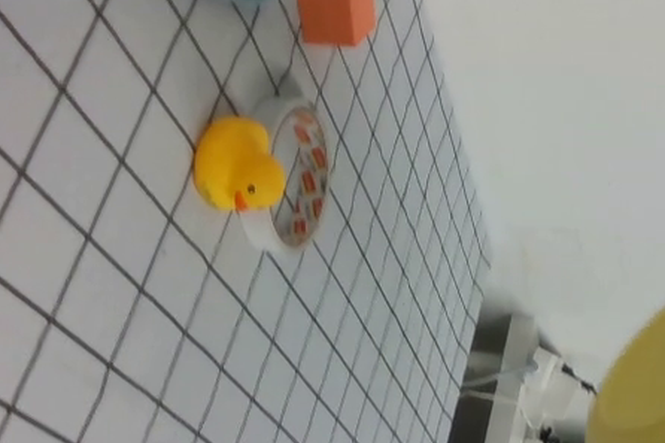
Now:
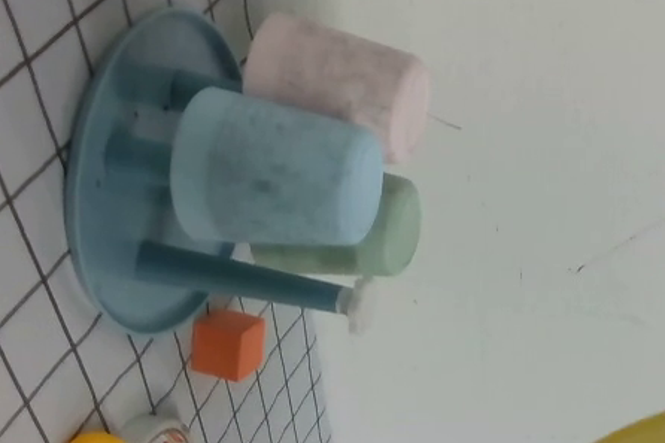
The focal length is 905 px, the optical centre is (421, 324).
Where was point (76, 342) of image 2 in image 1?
[185, 17]
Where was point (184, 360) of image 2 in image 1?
[294, 31]
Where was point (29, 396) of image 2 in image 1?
[153, 81]
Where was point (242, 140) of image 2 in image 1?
out of view
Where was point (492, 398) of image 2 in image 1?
[627, 31]
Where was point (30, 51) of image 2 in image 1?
out of view
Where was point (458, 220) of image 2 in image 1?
out of view
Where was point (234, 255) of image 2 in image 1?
out of view
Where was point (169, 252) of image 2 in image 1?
out of view
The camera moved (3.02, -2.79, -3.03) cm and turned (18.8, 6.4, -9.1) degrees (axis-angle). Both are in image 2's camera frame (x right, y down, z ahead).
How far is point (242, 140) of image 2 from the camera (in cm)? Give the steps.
Same point in image 1: out of view, so can't triangulate
Depth by eye ≈ 39.8 cm
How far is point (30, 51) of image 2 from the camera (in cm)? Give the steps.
Same point in image 1: out of view, so can't triangulate
Depth by eye ≈ 38.3 cm
